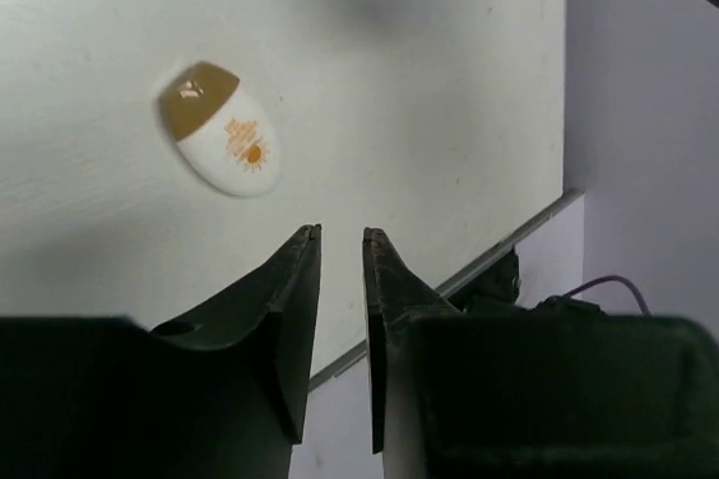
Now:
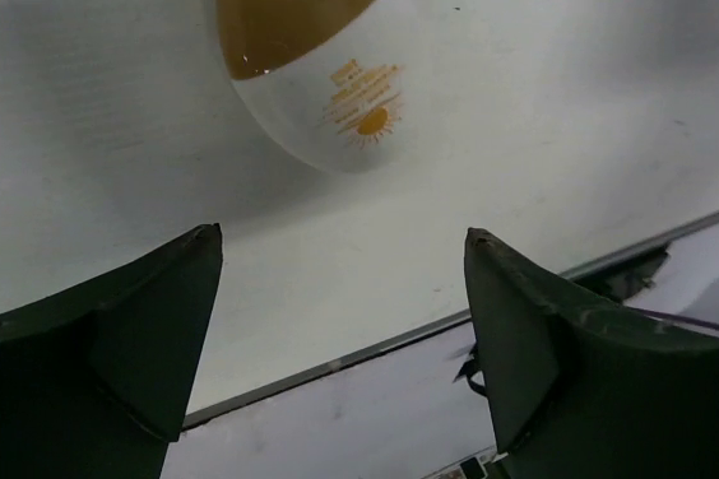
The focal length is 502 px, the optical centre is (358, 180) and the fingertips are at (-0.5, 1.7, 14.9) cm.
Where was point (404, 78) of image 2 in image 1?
[262, 127]
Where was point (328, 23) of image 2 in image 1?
[214, 104]
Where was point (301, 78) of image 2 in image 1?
[209, 132]
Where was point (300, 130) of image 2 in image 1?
[217, 165]
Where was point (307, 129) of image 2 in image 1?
[220, 163]
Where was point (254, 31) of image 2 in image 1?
[180, 114]
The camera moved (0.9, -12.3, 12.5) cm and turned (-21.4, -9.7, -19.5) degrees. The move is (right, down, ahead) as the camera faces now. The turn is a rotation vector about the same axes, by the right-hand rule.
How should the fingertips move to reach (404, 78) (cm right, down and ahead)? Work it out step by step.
Same point in image 1: (262, 127)
Lens distortion: small
Without the rotation = (262, 127) rotated by (21.4, 9.7, 19.5) degrees = (401, -93)
Parallax in y = -93 − 78 = -171 px
Pixels from centre = -93 − 180 = -273 px
Depth = (focal length × move down − pixels from centre × move ahead) / parallax = (502 × (-12.3) − (-273) × 12.5) / (-171) = (-6174.6 − (-3412.5)) / (-171) = -2762.1 / (-171) = 16.2 cm
Right of the camera = (x − centre x) × depth / focal length = (404 − 358) × 16.2 / 502 = 1.5 cm
Down from the camera = (y − centre y) × depth / focal length = (78 − 180) × 16.2 / 502 = -3.3 cm
From the fingertips = (right, down, depth) − fingertips = (1.5, -3.3, 16.2) − (-0.5, 1.7, 14.9) = (2.0, -5.0, 1.3) cm
Between the fingers? no
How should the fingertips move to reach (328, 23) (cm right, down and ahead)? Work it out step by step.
Same point in image 1: (214, 104)
Lens distortion: small
Without the rotation = (214, 104) rotated by (21.4, 9.7, 19.5) degrees = (359, -138)
Parallax in y = -138 − 23 = -161 px
Pixels from centre = -138 − 180 = -318 px
Depth = (focal length × move down − pixels from centre × move ahead) / parallax = (502 × (-12.3) − (-318) × 12.5) / (-161) = (-6174.6 − (-3975)) / (-161) = -2199.6 / (-161) = 13.7 cm
Right of the camera = (x − centre x) × depth / focal length = (328 − 358) × 13.7 / 502 = -0.8 cm
Down from the camera = (y − centre y) × depth / focal length = (23 − 180) × 13.7 / 502 = -4.3 cm
From the fingertips = (right, down, depth) − fingertips = (-0.8, -4.3, 13.7) − (-0.5, 1.7, 14.9) = (-0.3, -6.0, -1.2) cm
Between the fingers? no
